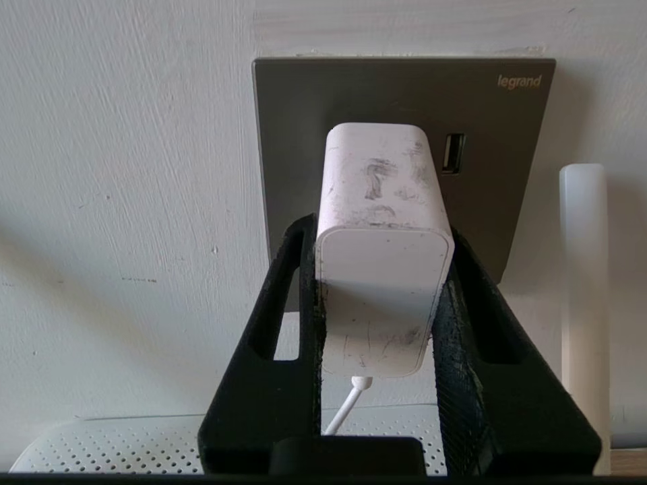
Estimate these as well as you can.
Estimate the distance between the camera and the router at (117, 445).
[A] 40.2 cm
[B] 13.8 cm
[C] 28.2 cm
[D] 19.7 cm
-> D
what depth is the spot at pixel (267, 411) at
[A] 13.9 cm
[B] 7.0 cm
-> B
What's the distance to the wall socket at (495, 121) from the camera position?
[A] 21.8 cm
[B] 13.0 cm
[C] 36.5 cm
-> B
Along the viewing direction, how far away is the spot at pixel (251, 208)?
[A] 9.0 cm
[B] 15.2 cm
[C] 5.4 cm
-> B
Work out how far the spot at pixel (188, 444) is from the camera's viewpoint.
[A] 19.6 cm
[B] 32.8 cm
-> A
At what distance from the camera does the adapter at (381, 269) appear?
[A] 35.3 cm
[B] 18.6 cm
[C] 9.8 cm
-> C
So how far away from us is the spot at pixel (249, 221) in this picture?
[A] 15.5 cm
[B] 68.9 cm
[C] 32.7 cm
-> A
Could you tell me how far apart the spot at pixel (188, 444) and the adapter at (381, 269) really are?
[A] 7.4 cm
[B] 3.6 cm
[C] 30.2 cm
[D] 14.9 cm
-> D
